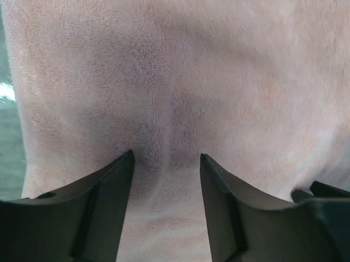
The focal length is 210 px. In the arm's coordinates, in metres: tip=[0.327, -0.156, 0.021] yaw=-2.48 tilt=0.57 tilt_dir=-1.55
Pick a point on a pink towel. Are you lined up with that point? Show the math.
Pink towel: pixel (219, 82)
Where the gripper would land: (163, 153)
Error right in the image ≈ 0.039 m
Error up in the image ≈ 0.050 m
Image right, in the arm's axes = (cos(yaw), sin(yaw)) = (cos(-2.48), sin(-2.48)) = (-0.789, -0.614)
Image up, in the arm's axes = (-sin(yaw), cos(yaw)) = (0.614, -0.789)
Move = error right × image right + error up × image up = 0.039 × (-0.789, -0.614) + 0.050 × (0.614, -0.789) = (0.000, -0.063) m
New position = tip + move = (0.327, -0.156) + (0.000, -0.063) = (0.327, -0.219) m
Length of the move = √(0.000² + (-0.063)²) = 0.063 m
Lined up (within 0.02 m)? 0.063 ≥ 0.02, so no
